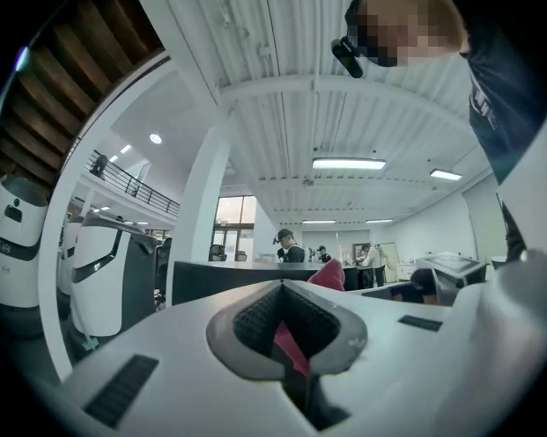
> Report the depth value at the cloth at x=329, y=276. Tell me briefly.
Close to 0.5 feet.
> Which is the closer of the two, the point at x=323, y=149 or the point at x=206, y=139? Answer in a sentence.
The point at x=206, y=139 is nearer the lens.
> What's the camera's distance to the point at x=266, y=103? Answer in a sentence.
The point at x=266, y=103 sits about 4.2 feet away.
